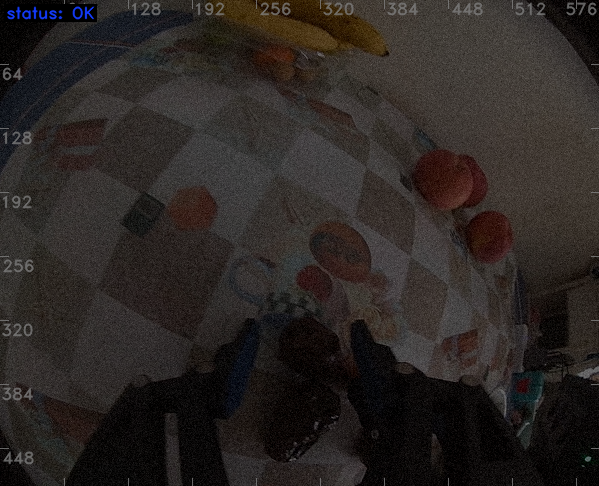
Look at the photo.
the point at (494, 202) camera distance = 32.3 cm
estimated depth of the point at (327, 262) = 14.9 cm
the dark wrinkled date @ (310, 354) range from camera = 10.1 cm
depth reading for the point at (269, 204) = 14.0 cm
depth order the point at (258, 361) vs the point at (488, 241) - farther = The point at (488, 241)
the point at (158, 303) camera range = 10.1 cm
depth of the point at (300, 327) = 10.8 cm
